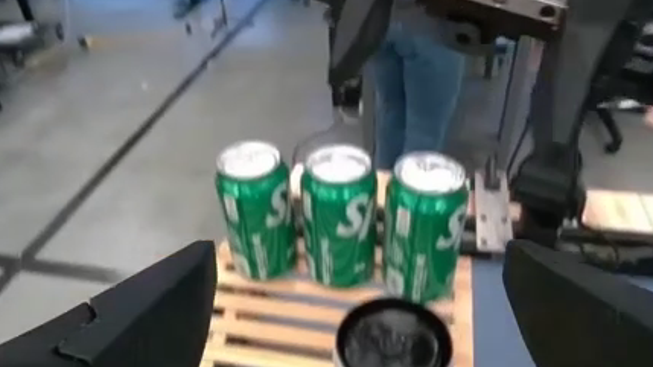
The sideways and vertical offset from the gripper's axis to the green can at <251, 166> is 6.5 cm to the left and 8.0 cm down.
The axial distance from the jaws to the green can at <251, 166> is 30.2 cm.
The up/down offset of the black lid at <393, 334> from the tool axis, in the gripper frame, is 9.5 cm down.
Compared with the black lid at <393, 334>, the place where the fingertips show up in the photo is higher.
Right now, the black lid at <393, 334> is 13.9 cm from the gripper tips.
